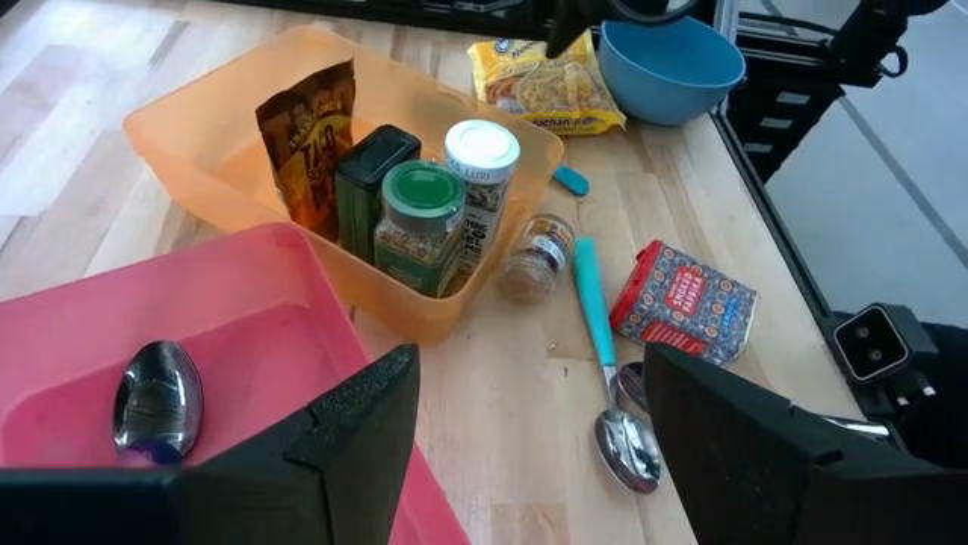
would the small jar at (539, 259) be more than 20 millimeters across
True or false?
True
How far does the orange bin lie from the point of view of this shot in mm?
367 millimeters
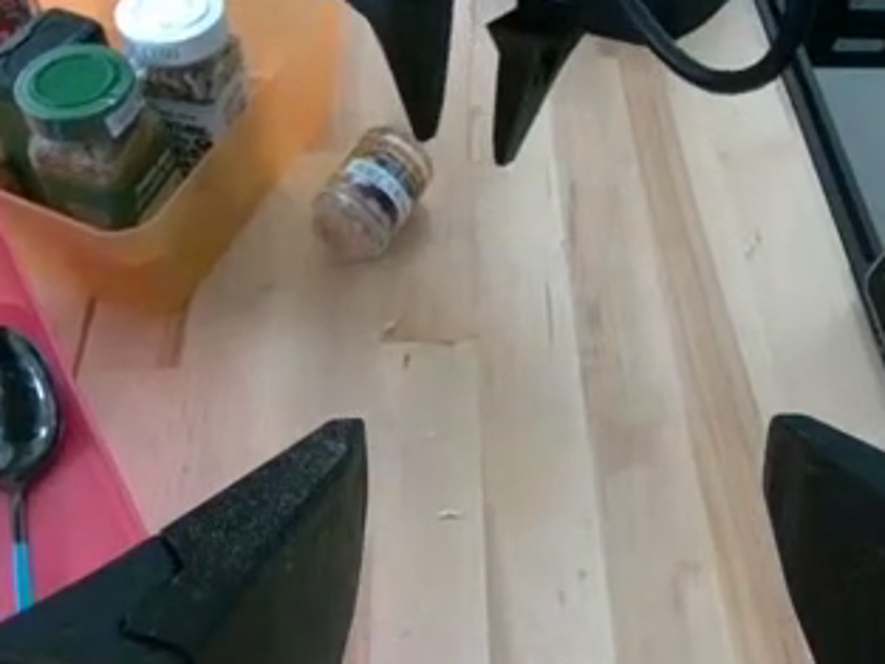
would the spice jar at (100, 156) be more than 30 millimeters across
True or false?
True
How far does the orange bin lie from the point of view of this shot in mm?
384 millimeters
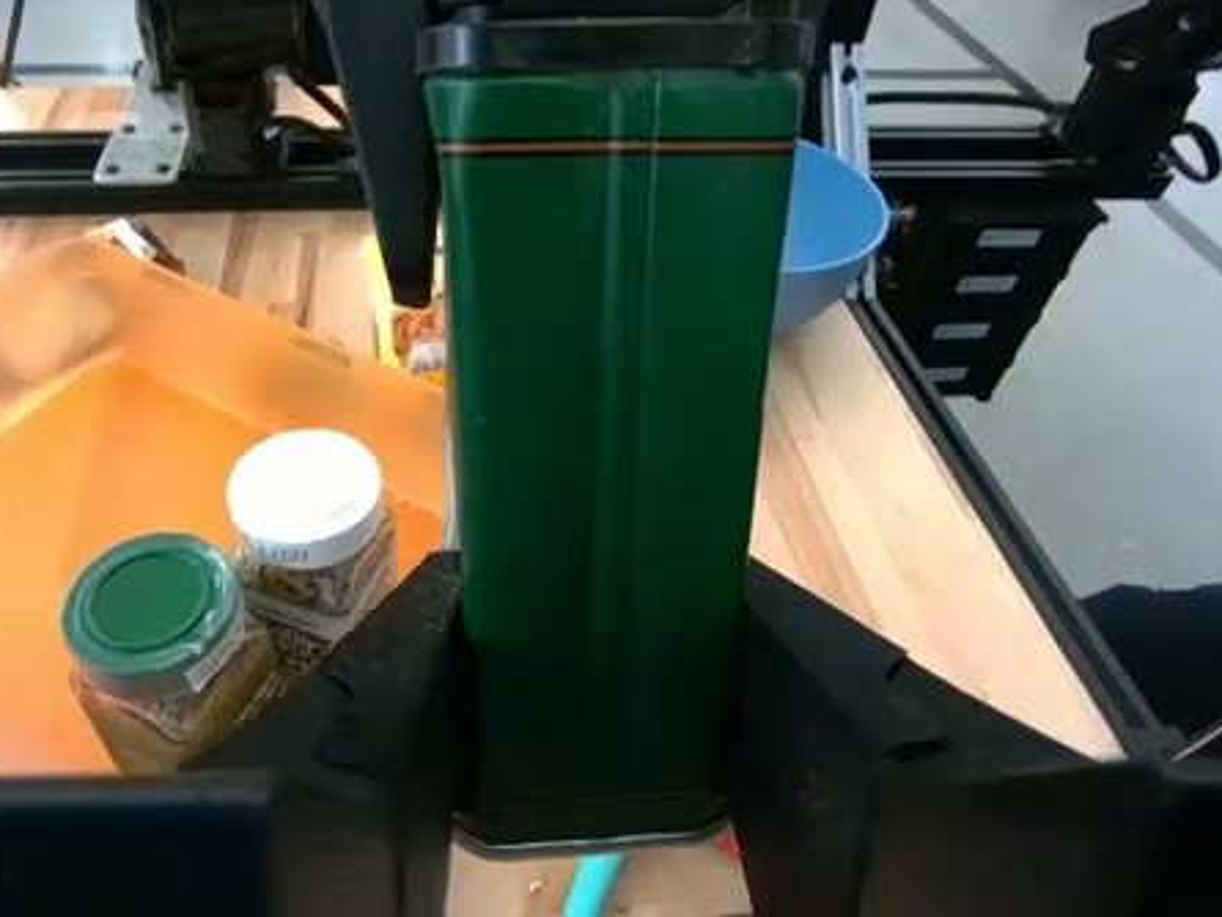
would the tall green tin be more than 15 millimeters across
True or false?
True
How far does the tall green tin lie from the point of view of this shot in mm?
68 millimeters
